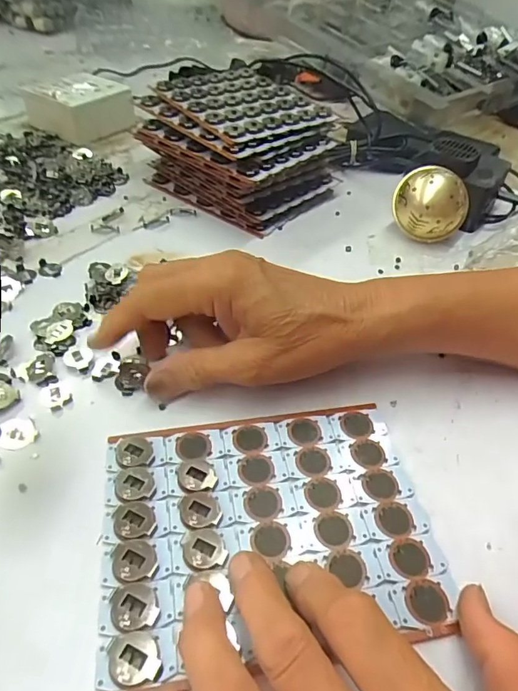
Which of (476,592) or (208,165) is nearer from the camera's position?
(476,592)

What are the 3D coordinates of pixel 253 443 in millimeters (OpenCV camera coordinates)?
(-3, 52, 250)

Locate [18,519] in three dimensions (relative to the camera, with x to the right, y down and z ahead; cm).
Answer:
(-11.1, 8.0, 21.6)

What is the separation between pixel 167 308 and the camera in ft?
0.814

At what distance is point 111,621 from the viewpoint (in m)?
0.186

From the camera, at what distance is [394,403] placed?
0.905 ft

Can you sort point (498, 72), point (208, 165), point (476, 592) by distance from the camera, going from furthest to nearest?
point (498, 72) > point (208, 165) > point (476, 592)

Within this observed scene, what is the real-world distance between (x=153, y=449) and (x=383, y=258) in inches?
9.75

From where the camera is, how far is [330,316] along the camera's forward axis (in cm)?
24.1

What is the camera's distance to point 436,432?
0.266 metres

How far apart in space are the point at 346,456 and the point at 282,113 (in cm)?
29.7

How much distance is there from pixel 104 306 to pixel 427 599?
10.11 inches

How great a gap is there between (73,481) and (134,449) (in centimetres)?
3.3

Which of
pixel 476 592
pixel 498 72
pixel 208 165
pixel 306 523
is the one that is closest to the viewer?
pixel 476 592

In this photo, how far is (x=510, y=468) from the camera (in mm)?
251

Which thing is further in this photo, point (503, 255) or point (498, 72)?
point (498, 72)

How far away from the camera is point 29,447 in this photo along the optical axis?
24.3 cm

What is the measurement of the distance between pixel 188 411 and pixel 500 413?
18.4cm

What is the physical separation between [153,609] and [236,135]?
322mm

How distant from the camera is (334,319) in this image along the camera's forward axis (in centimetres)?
24.2

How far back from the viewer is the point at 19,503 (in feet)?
0.727

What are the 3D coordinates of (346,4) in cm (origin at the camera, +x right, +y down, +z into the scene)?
(12.7, -49.7, 68.2)

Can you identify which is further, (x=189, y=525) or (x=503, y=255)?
(x=503, y=255)
